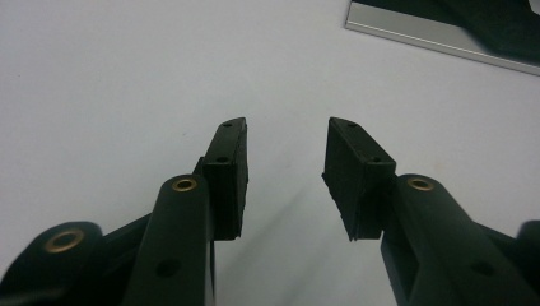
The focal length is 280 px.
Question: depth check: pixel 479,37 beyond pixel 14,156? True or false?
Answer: True.

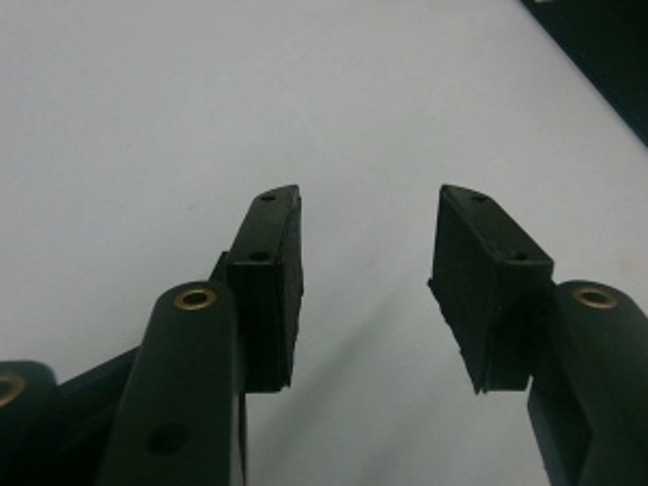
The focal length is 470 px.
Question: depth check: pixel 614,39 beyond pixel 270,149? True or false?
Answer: True.

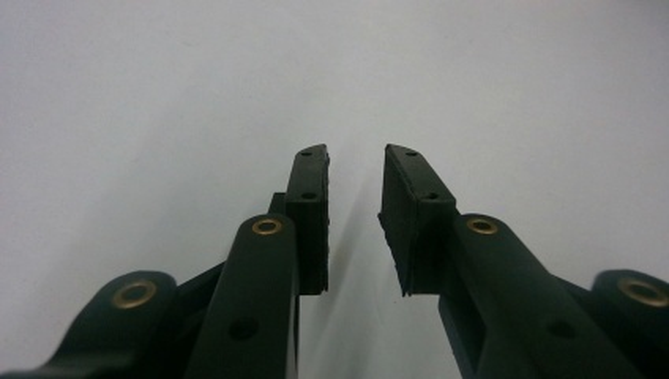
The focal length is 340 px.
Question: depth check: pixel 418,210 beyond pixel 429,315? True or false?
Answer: False.

